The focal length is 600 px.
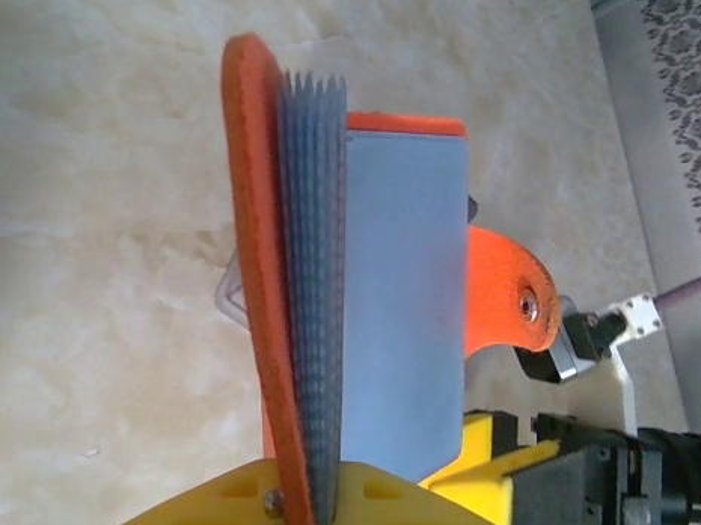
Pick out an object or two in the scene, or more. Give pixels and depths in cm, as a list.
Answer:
- card holder [359,288]: 14.5 cm

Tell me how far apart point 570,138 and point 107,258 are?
1.800 ft

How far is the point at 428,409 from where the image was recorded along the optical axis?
6.51 inches

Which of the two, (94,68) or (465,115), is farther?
(465,115)

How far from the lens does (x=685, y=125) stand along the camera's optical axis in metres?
0.796

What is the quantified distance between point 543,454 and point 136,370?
188 millimetres

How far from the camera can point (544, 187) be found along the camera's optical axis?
595mm

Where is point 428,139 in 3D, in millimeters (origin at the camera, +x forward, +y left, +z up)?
(159, -20, 32)

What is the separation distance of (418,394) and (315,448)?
0.321 ft

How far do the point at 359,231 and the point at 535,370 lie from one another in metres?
0.216

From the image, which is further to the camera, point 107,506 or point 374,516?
point 107,506

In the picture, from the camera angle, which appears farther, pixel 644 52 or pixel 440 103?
pixel 644 52

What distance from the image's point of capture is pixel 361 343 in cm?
14.6

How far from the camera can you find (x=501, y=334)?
18.0cm

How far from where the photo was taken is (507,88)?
596 millimetres

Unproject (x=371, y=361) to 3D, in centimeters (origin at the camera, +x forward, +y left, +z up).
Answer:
(14.9, -0.5, -2.5)

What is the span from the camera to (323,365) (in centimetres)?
6.7

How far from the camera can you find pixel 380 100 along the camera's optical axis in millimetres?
449
